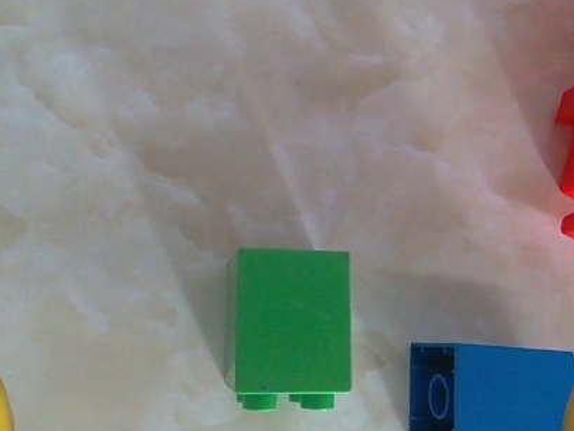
Estimate how much forward motion is left before the fingertips draw level with the blue lego @ (485, 403). Answer in a sentence.

The forward offset of the blue lego @ (485, 403) from the gripper's fingertips along the gripper's pointing direction is 4.6cm.

How far ahead, along the approach direction, is the green lego @ (289, 305) from the gripper fingers? Answer in a sentence.

Counting only the direction the gripper points, the green lego @ (289, 305) is ahead of the jaw tips by 5.4cm.

Is the gripper's aim off the green lego @ (289, 305) by no more than 4.6cm?

Yes.

